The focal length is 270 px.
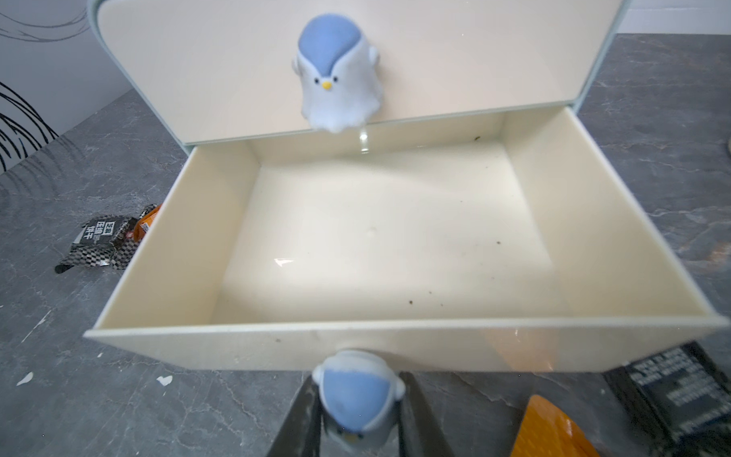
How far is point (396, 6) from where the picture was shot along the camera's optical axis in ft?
0.274

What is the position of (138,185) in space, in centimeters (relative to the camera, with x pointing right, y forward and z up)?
(-26.5, 30.8, 4.7)

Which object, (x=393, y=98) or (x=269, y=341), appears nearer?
(x=269, y=341)

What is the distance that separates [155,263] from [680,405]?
22.8 cm

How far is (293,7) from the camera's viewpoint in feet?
0.280

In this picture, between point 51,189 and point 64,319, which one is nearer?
point 64,319

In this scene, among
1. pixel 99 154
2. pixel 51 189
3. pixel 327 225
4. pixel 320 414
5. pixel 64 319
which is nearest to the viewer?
pixel 320 414

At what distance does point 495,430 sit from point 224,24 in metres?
0.202

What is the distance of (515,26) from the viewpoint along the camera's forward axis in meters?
0.086

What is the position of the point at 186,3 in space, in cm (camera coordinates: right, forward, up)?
(-5.8, 8.6, 6.8)

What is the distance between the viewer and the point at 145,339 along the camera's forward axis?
0.276ft

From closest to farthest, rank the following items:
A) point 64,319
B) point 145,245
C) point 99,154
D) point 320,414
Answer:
1. point 320,414
2. point 145,245
3. point 64,319
4. point 99,154

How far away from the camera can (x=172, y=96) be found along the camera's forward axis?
0.111 meters

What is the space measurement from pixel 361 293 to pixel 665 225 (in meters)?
0.216

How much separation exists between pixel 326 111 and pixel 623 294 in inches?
4.32

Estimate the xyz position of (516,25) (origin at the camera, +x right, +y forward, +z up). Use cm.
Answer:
(4.7, 8.6, 6.0)

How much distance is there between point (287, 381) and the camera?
0.546 feet

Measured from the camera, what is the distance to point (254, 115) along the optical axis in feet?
0.378

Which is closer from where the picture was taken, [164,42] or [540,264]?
[164,42]

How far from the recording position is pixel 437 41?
0.297 ft

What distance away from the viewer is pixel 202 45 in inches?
3.75

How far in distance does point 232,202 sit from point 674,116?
0.367 meters

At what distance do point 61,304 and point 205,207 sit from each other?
21.8cm
